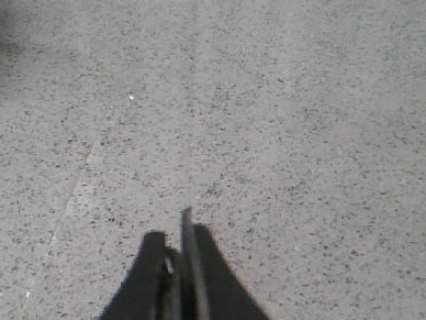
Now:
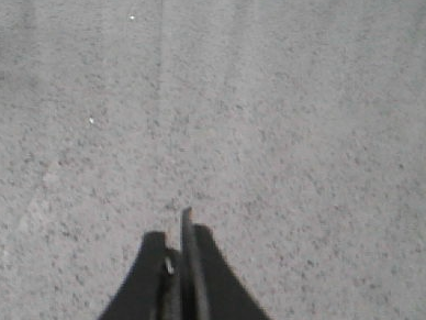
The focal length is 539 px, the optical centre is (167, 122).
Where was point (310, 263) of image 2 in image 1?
[354, 253]
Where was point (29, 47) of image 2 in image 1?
[66, 17]
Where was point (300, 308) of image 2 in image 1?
[344, 301]
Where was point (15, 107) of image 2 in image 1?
[56, 83]
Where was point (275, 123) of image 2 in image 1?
[318, 99]
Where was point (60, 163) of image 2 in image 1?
[103, 143]
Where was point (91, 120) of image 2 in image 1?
[131, 97]
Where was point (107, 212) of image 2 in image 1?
[150, 197]
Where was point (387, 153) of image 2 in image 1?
out of view
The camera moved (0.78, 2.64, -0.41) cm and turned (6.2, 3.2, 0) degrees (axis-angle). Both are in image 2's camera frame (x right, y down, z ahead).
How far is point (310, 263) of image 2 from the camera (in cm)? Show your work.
Same point in image 1: (354, 253)
Lens distortion: small
Without the rotation = (354, 253) rotated by (-6.2, -3.2, 0) degrees = (326, 314)
Disparity in y = 314 - 263 = 51 px
Pixels from centre = 314 - 122 = 192 px
Depth = (focal length * move down - pixels from centre * move ahead) / disparity = (539 * 2.64 - 192 * (-0.41)) / 51 = (1422.96 - (-78.72)) / 51 = 1501.68 / 51 = 29.4 cm
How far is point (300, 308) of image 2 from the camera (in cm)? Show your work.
Same point in image 1: (344, 301)
Lens distortion: small
Without the rotation = (344, 301) rotated by (-6.2, -3.2, 0) degrees = (318, 365)
Disparity in y = 365 - 308 = 57 px
Pixels from centre = 365 - 122 = 243 px
Depth = (focal length * move down - pixels from centre * move ahead) / disparity = (539 * 2.64 - 243 * (-0.41)) / 57 = (1422.96 - (-99.63)) / 57 = 1522.59 / 57 = 26.7 cm
